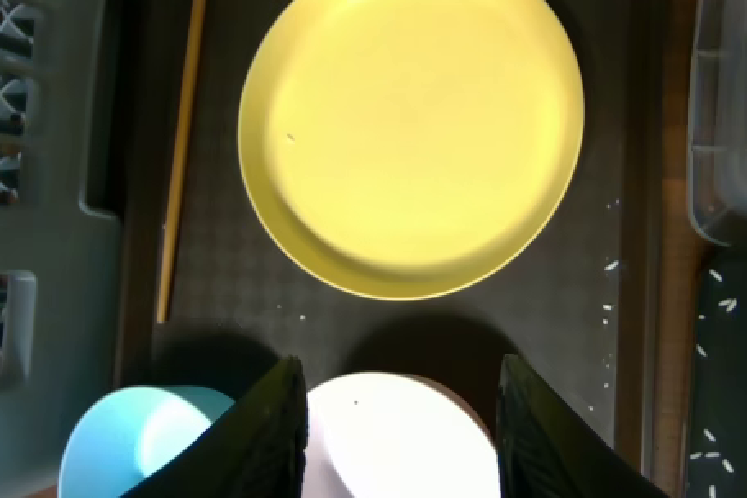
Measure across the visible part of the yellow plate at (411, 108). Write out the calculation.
Physical size: about 18.8 cm
Edges: (239, 122), (582, 122)
Size in the image = 582 - 239 = 343 px
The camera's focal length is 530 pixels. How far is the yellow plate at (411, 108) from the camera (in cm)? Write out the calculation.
Depth = focal length * physical size / size in the image = 530 * 18.8 / 343 = 29.0 cm
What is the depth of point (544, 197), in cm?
26.7
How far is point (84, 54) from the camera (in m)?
0.318
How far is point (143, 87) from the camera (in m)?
0.345
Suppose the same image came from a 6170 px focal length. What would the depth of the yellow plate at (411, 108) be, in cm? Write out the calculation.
Depth = focal length * physical size / size in the image = 6170 * 18.8 / 343 = 338.2 cm
